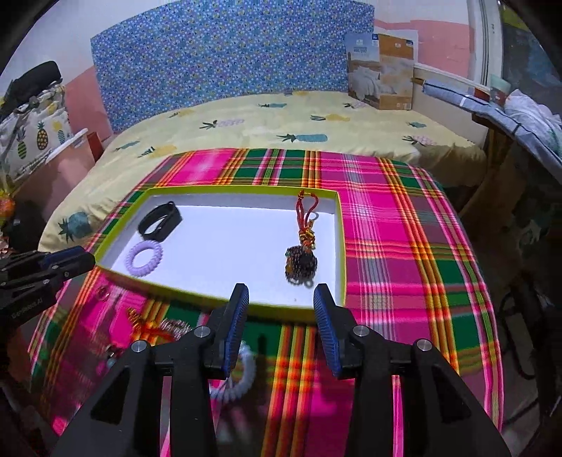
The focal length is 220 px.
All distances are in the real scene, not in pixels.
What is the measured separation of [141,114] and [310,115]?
3.637 ft

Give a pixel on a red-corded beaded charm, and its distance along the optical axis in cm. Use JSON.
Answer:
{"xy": [302, 260], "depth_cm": 19.4}

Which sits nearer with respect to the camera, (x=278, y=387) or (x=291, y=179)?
(x=278, y=387)

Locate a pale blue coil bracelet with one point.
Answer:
[242,383]

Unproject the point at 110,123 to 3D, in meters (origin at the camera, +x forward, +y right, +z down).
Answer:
(0.997, -1.168, -0.775)

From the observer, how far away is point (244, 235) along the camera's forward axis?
248 millimetres

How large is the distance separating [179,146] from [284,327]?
2.457 ft

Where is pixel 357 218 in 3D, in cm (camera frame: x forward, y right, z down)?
(26.2, 9.9, -2.2)

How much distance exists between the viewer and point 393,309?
6.85 inches

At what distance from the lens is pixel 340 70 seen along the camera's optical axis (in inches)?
45.83

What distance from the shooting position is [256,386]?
13.7 cm

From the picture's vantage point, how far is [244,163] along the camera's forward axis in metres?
0.377

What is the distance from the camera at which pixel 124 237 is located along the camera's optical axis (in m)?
0.243

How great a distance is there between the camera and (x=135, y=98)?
96.0 cm

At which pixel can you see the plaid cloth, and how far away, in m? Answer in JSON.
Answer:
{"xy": [404, 246], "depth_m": 0.225}

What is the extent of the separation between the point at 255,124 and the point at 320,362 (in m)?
0.858

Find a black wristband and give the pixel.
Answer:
[159, 221]

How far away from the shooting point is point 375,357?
0.062 metres

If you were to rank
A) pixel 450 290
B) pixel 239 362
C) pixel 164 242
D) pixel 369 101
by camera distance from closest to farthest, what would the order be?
pixel 239 362 → pixel 450 290 → pixel 164 242 → pixel 369 101

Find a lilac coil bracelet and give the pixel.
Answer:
(144,258)

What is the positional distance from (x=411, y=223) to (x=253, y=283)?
0.215m

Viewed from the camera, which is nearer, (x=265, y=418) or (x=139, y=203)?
(x=265, y=418)
